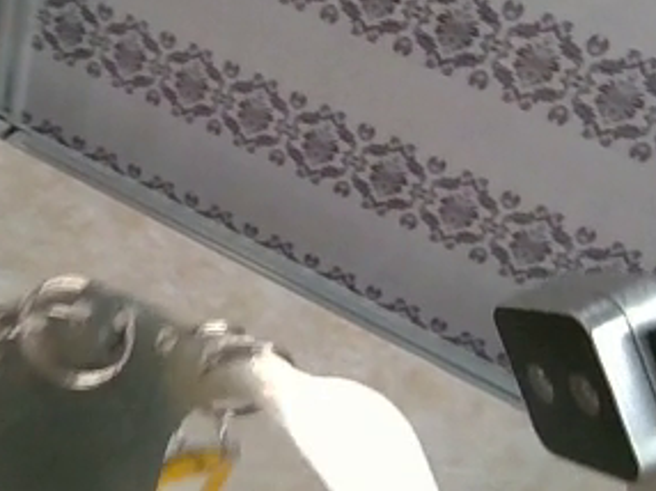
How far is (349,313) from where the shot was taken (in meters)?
0.718

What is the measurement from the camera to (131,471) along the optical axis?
17.9 centimetres

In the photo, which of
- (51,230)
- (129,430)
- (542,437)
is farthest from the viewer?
(51,230)

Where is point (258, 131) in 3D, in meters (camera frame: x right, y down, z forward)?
(-0.059, -0.094, 0.747)

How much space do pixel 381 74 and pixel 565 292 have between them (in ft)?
1.599

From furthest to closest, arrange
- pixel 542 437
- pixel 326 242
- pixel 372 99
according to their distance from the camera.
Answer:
pixel 326 242
pixel 372 99
pixel 542 437

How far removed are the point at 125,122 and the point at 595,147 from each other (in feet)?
1.270

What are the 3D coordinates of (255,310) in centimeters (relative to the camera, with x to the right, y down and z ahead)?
(-5.4, 4.8, 66.6)

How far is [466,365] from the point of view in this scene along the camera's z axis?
731 mm

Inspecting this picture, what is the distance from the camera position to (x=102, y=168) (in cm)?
79.2

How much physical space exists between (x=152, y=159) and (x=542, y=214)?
1.092ft

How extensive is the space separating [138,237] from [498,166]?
27.6 centimetres

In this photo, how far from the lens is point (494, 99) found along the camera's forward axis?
0.669 meters

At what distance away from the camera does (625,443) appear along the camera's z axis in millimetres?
204

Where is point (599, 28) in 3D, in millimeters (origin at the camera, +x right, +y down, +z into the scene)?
(178, -144, 622)

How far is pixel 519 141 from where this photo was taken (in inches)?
26.71

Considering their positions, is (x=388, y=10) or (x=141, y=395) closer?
(x=141, y=395)

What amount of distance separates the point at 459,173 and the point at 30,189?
332 millimetres

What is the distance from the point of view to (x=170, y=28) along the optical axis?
725 mm

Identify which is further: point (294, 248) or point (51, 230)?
point (294, 248)

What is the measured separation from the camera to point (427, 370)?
679 mm

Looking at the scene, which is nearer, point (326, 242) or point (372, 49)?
point (372, 49)

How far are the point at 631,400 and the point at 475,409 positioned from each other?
1.553ft
